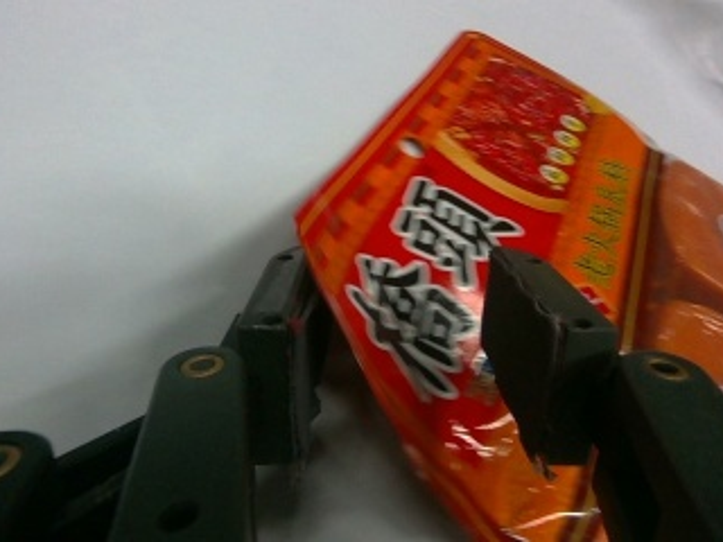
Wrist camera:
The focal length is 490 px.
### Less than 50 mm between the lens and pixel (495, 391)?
No

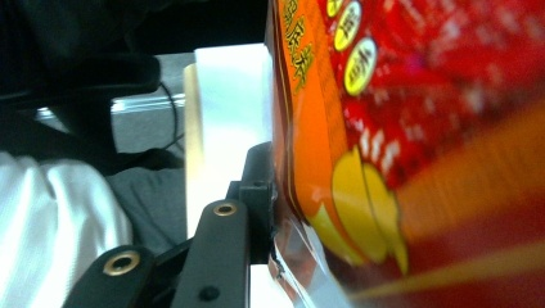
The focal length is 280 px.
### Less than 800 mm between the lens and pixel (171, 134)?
No

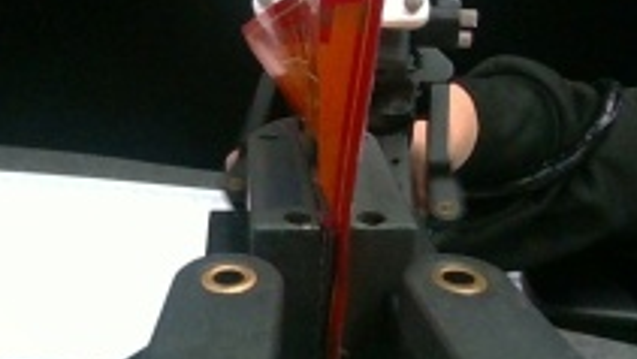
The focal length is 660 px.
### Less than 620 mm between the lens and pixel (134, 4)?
No

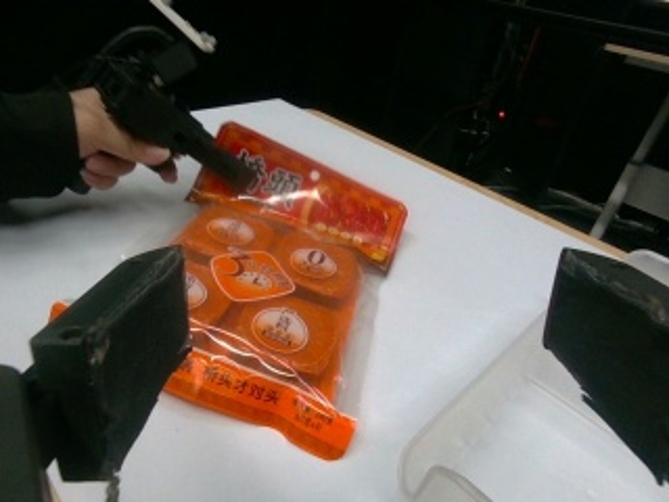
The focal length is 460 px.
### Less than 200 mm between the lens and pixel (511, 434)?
No

